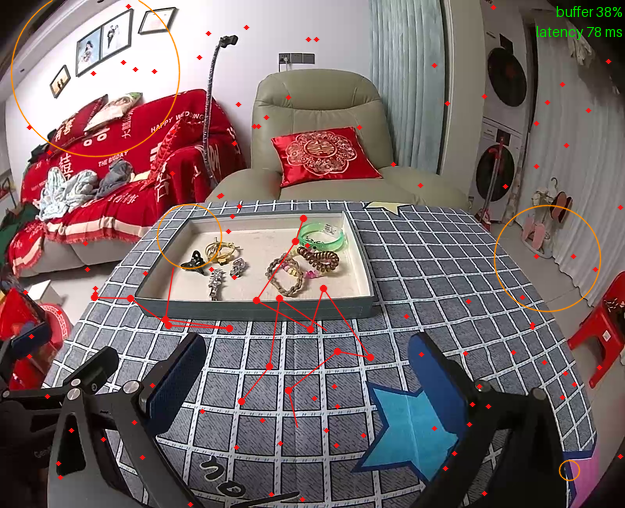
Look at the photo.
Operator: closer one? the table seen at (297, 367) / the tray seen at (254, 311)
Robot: The nearer one is the table.
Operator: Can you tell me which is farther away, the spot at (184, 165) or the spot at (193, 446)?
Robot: The spot at (184, 165) is more distant.
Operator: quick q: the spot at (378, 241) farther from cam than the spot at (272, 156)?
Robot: no
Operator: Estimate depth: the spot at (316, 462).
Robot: Looks like 14.6 centimetres.
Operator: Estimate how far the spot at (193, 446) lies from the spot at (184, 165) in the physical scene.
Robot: The distance is about 95.4 centimetres.
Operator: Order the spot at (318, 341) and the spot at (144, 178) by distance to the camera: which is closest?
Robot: It's the spot at (318, 341).
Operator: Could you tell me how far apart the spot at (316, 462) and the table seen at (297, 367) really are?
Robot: Straight line: 9.7 centimetres.
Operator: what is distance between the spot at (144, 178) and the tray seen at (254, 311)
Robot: 141.7 centimetres or so.
